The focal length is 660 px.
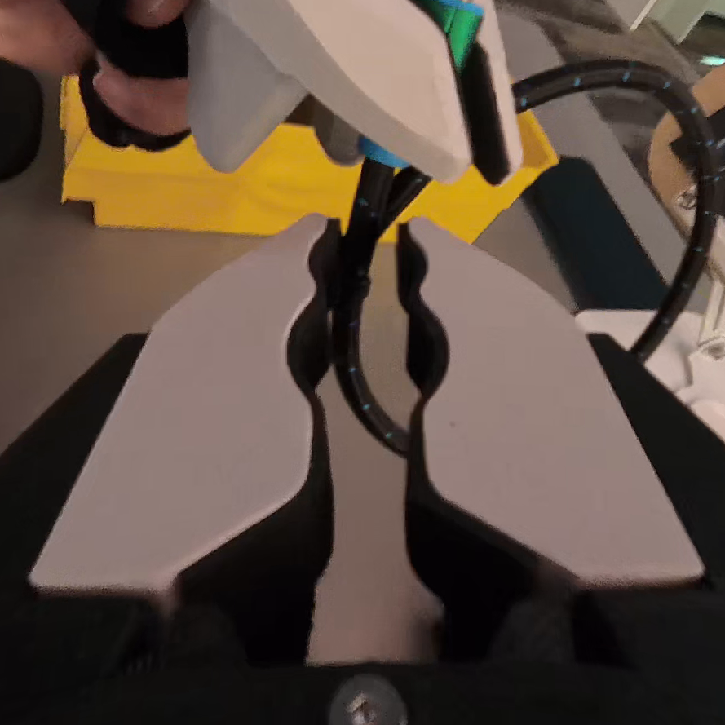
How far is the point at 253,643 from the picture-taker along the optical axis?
30.1 cm

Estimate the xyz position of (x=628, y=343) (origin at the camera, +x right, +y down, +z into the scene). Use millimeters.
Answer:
(201, -17, 495)

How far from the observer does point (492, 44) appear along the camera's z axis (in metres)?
0.12

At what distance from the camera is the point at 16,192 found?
378 mm

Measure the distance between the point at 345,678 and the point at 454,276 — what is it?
0.07 metres

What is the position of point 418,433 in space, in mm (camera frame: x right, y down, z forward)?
(7, 8, 82)

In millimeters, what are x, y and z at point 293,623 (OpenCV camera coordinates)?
(-30, 111, 312)

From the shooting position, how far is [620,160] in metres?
0.66

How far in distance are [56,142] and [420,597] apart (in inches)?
13.56

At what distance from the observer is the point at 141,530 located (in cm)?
7.3

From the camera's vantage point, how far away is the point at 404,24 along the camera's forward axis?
0.10m

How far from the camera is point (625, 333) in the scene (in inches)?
19.66

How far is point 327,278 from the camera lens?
0.13 metres

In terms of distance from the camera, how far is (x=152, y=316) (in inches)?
14.48
